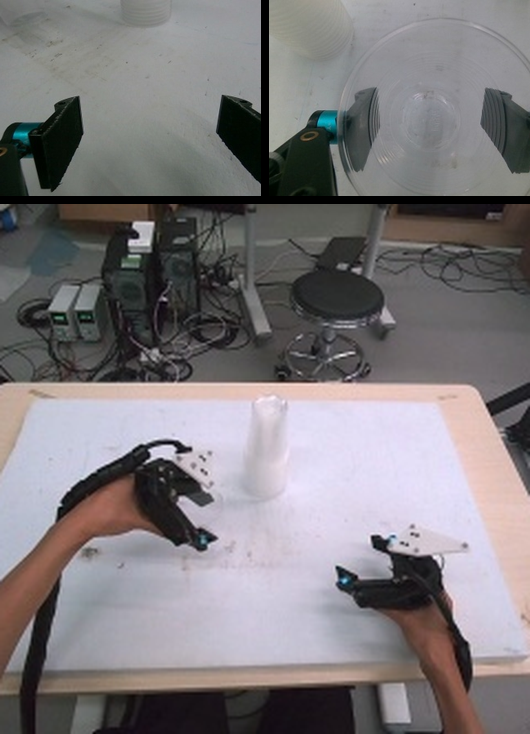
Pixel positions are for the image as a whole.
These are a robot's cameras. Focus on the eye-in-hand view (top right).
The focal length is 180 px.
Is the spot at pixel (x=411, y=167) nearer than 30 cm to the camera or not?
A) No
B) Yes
B
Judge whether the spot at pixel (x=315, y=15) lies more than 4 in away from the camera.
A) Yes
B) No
A
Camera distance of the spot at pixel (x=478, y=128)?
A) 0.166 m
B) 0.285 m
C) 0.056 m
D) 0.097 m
A
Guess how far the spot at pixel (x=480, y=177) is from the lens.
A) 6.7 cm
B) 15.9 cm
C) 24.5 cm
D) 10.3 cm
B
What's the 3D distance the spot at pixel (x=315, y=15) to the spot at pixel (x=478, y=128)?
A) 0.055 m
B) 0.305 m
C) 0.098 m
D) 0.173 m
D
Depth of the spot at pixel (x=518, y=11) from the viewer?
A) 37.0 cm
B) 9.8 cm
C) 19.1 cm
C
